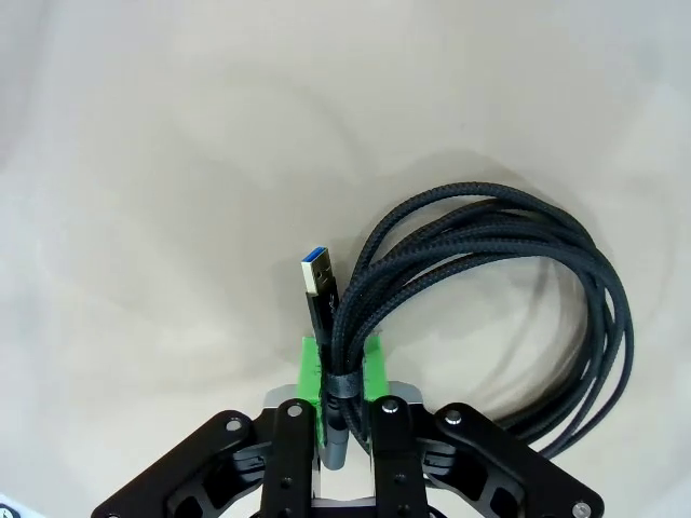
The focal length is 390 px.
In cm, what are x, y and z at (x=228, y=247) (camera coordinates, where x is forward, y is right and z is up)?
(13.8, -4.2, 0.6)

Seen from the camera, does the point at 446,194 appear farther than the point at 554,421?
No

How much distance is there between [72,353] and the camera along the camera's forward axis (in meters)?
0.16

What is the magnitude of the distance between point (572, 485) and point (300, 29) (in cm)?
15.1

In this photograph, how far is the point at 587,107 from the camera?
0.394ft

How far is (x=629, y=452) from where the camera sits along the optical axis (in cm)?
20.3

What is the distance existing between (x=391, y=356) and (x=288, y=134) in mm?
96

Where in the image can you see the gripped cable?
[507,221]

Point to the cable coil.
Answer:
(507, 281)

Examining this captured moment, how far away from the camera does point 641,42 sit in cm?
10.8

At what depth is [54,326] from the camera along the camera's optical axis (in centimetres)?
15.0

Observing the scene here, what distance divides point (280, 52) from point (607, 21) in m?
0.13

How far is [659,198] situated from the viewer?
0.13m

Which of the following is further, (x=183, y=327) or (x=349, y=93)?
(x=183, y=327)

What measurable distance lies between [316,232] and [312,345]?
0.04 metres

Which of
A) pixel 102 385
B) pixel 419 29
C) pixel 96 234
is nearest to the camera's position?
pixel 419 29

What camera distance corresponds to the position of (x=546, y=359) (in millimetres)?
163

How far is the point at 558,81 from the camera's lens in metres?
0.12

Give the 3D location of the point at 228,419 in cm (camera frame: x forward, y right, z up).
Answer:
(10.1, -3.3, -4.3)
